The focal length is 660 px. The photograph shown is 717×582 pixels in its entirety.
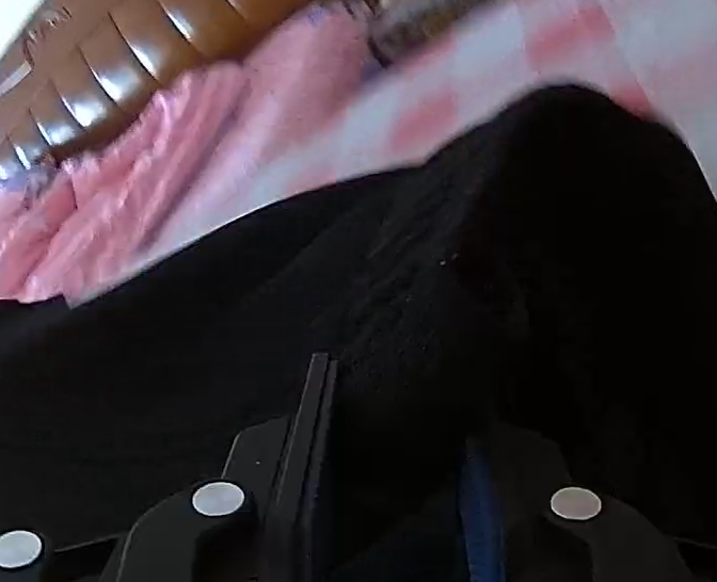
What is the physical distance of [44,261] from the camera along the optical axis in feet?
4.80

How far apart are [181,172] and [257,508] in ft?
4.06

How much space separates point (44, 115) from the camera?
6.465 feet

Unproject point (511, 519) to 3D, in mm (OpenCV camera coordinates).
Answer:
(19, 29, 79)

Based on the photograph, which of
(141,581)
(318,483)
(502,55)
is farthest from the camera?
(502,55)

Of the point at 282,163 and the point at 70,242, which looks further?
the point at 70,242

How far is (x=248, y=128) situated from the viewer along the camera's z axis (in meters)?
1.23

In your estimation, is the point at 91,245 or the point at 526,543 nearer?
the point at 526,543

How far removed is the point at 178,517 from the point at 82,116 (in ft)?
6.92

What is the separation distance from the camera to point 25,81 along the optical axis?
1926 mm

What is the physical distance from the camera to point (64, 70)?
6.070ft

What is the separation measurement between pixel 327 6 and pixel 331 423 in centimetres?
156.4

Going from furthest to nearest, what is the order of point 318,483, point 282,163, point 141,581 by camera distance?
1. point 282,163
2. point 318,483
3. point 141,581

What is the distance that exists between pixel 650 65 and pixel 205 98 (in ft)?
4.10

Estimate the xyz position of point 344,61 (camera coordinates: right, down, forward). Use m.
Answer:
(-0.033, -0.479, 1.324)

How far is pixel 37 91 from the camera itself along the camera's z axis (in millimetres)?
1929

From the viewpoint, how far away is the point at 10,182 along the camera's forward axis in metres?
1.93

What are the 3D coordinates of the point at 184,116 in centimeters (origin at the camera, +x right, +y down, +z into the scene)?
(-39.5, -38.4, 141.0)

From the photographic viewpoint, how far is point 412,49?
1422 millimetres

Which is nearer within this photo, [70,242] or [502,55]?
[502,55]

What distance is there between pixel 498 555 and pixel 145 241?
1.14 metres

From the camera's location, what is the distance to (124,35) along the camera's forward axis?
1722mm
